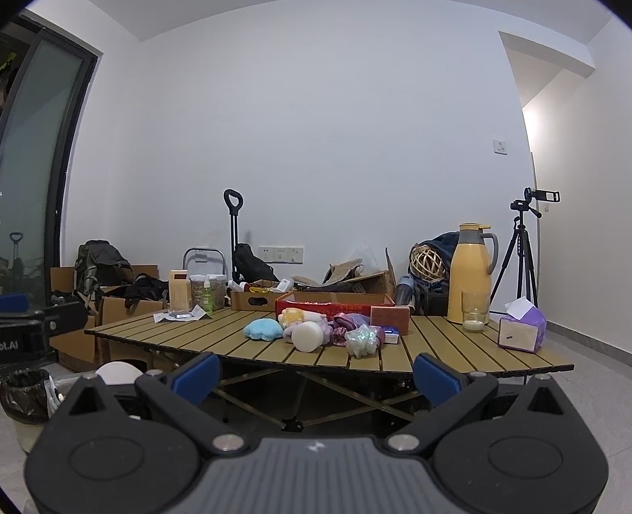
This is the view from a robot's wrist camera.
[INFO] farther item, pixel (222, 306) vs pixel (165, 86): pixel (165, 86)
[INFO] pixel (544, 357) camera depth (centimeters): 46
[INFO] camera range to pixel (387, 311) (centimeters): 72
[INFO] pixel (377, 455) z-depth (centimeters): 5
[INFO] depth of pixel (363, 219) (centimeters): 159
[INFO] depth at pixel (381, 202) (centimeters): 157
